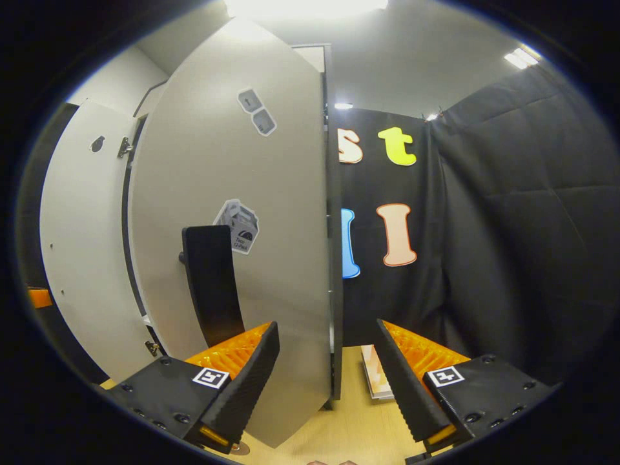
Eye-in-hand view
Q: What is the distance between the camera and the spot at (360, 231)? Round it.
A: ~85cm
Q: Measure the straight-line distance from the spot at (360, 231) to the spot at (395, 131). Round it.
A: ~69cm
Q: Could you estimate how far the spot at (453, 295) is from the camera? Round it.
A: ~75cm
